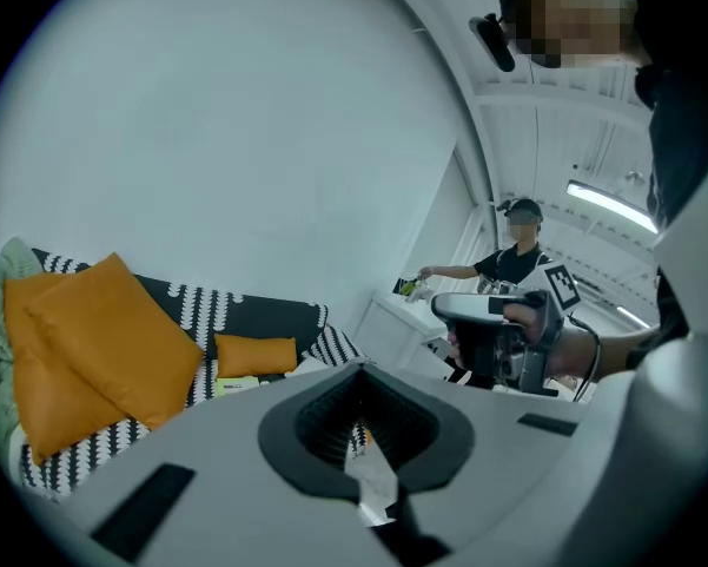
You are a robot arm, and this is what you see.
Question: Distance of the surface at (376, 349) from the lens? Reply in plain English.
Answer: In this image, the depth of the surface at (376, 349) is roughly 1.304 m.

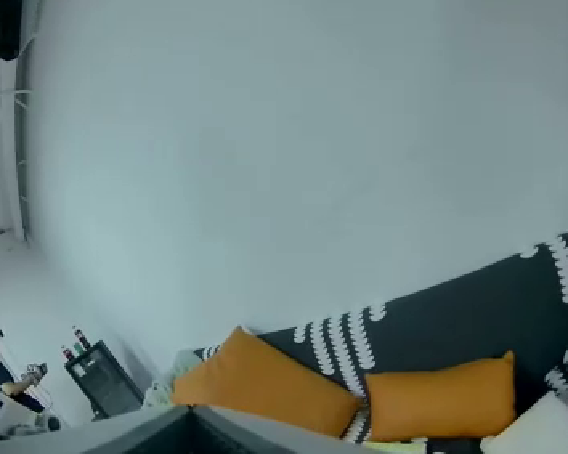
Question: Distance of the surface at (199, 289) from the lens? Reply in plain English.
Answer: In this image, the depth of the surface at (199, 289) is roughly 0.984 m.

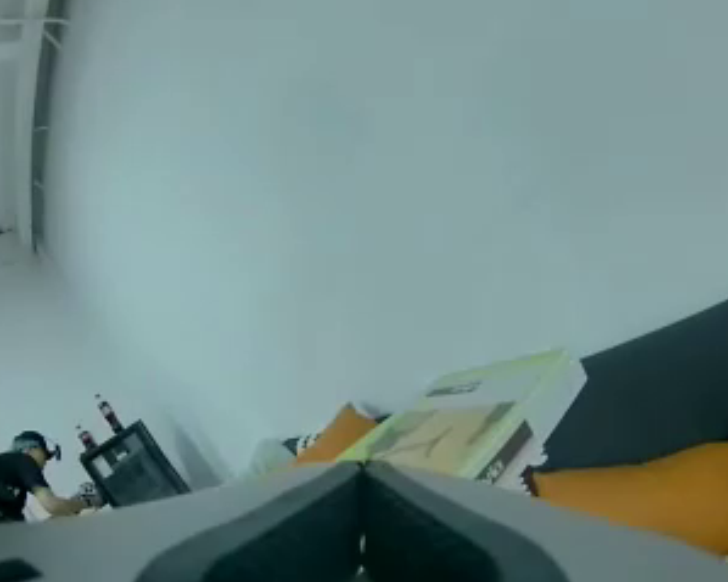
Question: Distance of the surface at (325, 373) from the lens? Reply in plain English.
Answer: In this image, the depth of the surface at (325, 373) is roughly 1.024 m.

